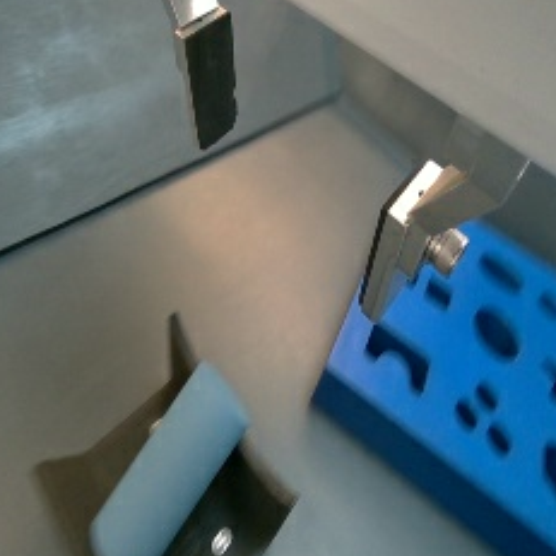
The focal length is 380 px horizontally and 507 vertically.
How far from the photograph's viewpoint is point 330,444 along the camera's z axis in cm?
31.1

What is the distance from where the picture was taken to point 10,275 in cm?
32.1

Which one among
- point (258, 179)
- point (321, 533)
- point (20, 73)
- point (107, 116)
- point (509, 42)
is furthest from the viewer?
point (258, 179)

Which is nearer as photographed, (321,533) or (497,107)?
(497,107)

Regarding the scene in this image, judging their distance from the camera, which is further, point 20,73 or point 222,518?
point 20,73

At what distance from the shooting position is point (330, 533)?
0.28 metres

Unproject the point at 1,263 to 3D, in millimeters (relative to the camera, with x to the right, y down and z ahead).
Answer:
(-246, -10, 326)

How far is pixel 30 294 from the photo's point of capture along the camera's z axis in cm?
31.7

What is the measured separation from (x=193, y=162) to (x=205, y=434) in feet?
0.94

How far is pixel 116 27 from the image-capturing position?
38.4cm

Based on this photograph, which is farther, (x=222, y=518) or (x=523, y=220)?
(x=523, y=220)

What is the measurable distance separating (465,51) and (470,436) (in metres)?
0.27

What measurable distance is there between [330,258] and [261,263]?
0.08 meters

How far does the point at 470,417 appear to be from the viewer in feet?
0.98

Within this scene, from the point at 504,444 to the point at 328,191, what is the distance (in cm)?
27.6

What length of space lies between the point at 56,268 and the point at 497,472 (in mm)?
382

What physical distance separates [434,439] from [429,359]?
5.2 cm

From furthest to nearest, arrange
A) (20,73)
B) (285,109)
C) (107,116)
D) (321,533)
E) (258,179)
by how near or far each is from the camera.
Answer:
(285,109) → (258,179) → (107,116) → (20,73) → (321,533)

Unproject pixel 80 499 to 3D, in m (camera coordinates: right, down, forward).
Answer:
(-0.125, 0.105, 0.234)

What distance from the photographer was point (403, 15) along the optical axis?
0.244 feet

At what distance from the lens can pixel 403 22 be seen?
0.07m

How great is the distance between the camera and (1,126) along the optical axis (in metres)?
0.32

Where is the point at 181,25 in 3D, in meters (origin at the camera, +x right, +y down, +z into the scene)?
(-0.034, -0.066, 0.129)
